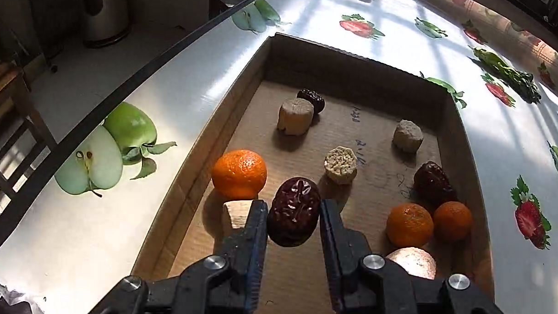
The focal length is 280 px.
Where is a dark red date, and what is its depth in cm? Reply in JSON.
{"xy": [294, 209], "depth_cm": 11.5}
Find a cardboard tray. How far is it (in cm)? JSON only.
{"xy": [222, 118], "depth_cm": 19.9}
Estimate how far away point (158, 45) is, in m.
1.54
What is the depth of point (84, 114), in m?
1.09
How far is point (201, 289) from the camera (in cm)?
6.2
